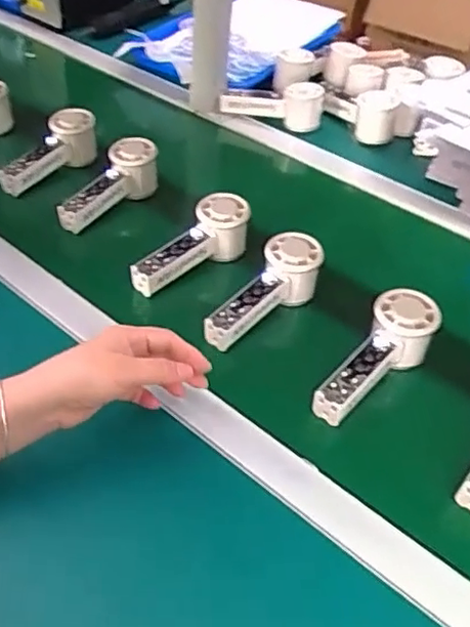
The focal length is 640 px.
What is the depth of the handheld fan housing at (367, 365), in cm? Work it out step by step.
Opposite edges: (424, 293), (335, 427)
Physical size: about 14.9 cm
Size in pixels = sqrt((424 - 335)^2 + (427 - 293)^2) = 161 px
Depth = focal length * physical size / size in pixels = 640 * 14.9 / 161 = 59.2 cm
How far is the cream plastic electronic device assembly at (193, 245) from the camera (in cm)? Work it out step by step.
Opposite edges: (144, 297), (246, 200)
Physical size: about 15.6 cm
Size in pixels = sqrt((246 - 144)^2 + (297 - 200)^2) = 141 px
Depth = focal length * physical size / size in pixels = 640 * 15.6 / 141 = 70.8 cm
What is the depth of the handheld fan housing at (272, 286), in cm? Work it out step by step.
Opposite edges: (313, 236), (221, 351)
Physical size: about 15.1 cm
Size in pixels = sqrt((313 - 221)^2 + (351 - 236)^2) = 147 px
Depth = focal length * physical size / size in pixels = 640 * 15.1 / 147 = 65.7 cm
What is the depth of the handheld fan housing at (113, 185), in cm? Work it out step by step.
Opposite edges: (56, 208), (158, 154)
Physical size: about 14.2 cm
Size in pixels = sqrt((158 - 56)^2 + (208 - 154)^2) = 115 px
Depth = focal length * physical size / size in pixels = 640 * 14.2 / 115 = 79.0 cm
